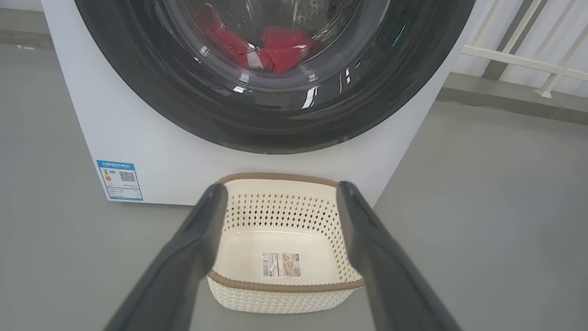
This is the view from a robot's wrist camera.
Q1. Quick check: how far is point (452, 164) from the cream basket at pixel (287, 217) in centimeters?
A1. 68.2

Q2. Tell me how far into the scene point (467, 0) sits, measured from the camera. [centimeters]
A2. 33.1

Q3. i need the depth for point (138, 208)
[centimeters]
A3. 59.1

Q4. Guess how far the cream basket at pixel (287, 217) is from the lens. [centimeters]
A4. 61.4

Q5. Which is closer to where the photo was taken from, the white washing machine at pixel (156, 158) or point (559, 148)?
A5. white washing machine at pixel (156, 158)

